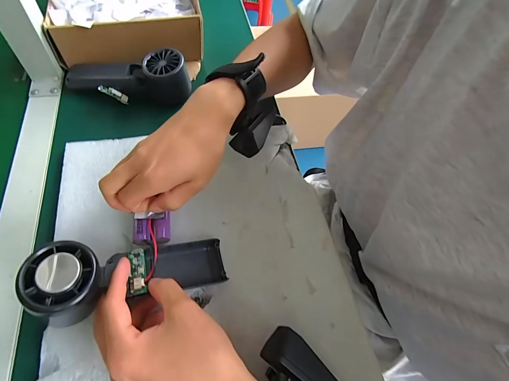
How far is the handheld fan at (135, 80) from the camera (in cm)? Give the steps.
Opposite edges: (66, 87), (185, 65)
True size ~ 16.0 cm
Apparent size = sqrt((185 - 66)**2 + (87 - 65)**2) = 121 px
Focal length ~ 290 px
Depth = focal length * true size / apparent size = 290 * 16.0 / 121 = 38.3 cm
